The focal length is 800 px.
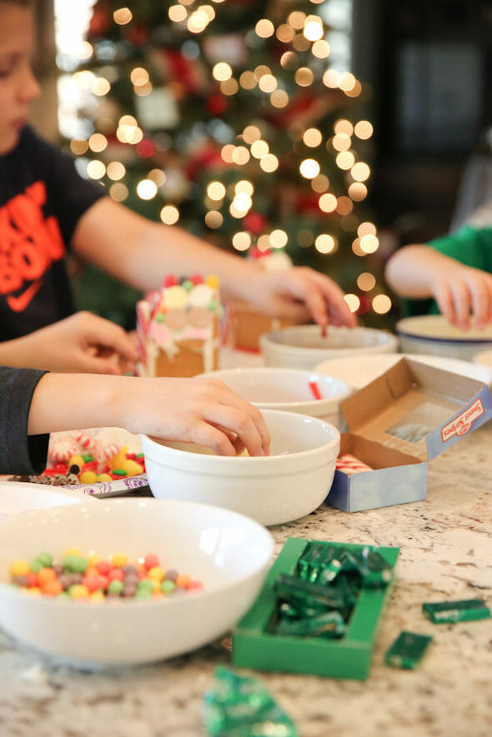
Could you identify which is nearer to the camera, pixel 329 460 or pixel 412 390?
pixel 329 460

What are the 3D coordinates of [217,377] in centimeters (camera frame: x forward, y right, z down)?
(112, -4, 1)

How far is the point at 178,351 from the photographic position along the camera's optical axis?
4.31 ft

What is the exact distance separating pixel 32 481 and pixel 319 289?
71 centimetres

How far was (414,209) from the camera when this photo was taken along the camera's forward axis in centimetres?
550

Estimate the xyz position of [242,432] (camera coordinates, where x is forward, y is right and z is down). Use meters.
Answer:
(0.81, 0.00, 0.07)

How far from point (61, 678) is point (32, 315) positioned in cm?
111

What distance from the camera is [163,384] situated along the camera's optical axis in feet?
2.81

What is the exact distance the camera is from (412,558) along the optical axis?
2.59 feet

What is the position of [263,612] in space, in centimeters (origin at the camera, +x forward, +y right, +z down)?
(63, 1, 19)

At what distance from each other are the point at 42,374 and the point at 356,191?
3459 mm

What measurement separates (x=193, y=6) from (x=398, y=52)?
2.37 meters

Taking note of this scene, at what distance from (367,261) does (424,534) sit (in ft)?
10.7

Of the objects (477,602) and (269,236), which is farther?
(269,236)

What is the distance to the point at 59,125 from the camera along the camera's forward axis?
420cm

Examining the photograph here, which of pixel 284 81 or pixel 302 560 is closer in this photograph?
pixel 302 560

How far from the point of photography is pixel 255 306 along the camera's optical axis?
1.57 metres

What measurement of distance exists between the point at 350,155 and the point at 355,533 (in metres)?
3.36

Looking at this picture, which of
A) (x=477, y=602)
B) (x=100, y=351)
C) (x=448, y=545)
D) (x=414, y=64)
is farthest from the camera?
(x=414, y=64)

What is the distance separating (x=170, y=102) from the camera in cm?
359

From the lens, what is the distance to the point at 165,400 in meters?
0.83

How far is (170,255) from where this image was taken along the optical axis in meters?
1.71

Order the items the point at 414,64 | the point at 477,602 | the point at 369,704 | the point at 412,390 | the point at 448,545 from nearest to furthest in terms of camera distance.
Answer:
1. the point at 369,704
2. the point at 477,602
3. the point at 448,545
4. the point at 412,390
5. the point at 414,64
